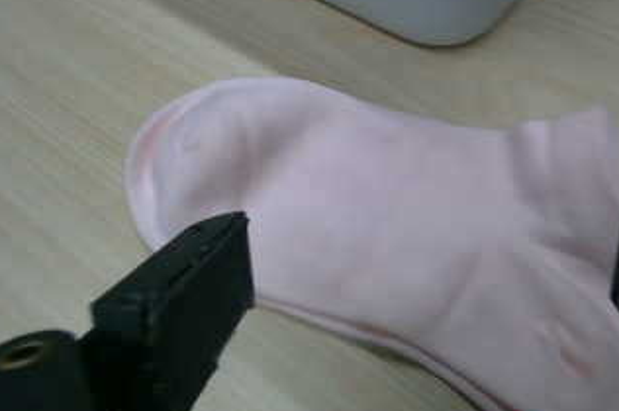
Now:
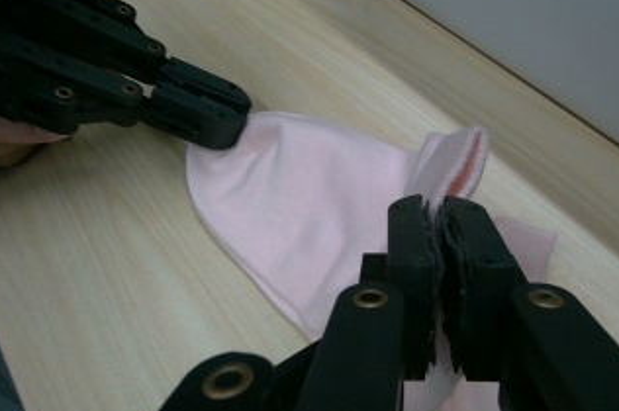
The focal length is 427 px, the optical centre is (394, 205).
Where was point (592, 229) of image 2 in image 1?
[263, 61]
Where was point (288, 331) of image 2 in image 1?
out of view
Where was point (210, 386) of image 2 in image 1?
on the gripper
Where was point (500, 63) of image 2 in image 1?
out of view
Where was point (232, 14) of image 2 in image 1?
out of view
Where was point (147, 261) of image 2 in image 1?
out of view
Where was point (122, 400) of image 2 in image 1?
out of view
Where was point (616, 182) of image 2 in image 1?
[289, 19]
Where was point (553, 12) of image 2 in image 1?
out of view
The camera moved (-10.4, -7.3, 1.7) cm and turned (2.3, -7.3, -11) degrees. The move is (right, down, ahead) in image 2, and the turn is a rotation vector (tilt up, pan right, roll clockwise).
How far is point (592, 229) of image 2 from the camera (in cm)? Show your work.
Same point in image 1: (263, 61)
Lens distortion: small
With the camera's turn undone = (263, 61) rotated by (-2.3, 7.3, 11) degrees = (348, 67)
Disparity in x = 348 - 592 = -244 px
Pixels from centre = 348 - 394 = -46 px
Depth = (focal length * move right - pixels from centre * move ahead) / disparity = (427 * (-10.4) - (-46) * 1.7) / (-244) = (-4440.8 - (-78.2)) / (-244) = -4362.6 / (-244) = 17.9 cm
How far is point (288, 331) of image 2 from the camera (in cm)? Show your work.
Same point in image 1: out of view, so can't triangulate
Depth: about 17.0 cm
